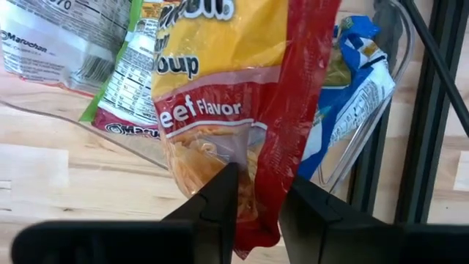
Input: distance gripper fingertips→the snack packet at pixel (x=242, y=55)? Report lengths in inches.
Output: 2.1 inches
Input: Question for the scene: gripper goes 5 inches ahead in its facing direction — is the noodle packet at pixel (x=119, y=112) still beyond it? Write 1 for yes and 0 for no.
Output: 0
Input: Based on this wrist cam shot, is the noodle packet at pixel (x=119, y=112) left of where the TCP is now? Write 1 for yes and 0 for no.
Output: 1
